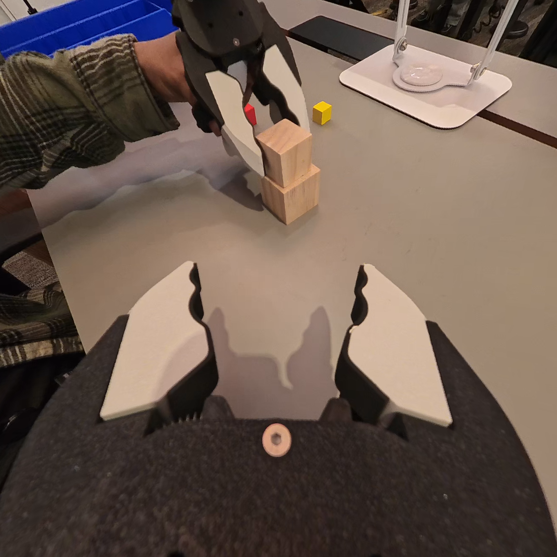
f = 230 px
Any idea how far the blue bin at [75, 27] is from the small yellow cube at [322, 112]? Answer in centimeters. Around 51.4 cm
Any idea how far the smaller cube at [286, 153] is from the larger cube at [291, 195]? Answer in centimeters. Around 4.5 cm
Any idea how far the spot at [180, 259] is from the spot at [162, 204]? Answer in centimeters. Around 9.9 cm
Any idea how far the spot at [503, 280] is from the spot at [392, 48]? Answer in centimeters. Around 47.2 cm
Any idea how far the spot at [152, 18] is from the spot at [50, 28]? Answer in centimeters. Around 25.0 cm
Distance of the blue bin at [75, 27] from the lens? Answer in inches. Around 17.4 in
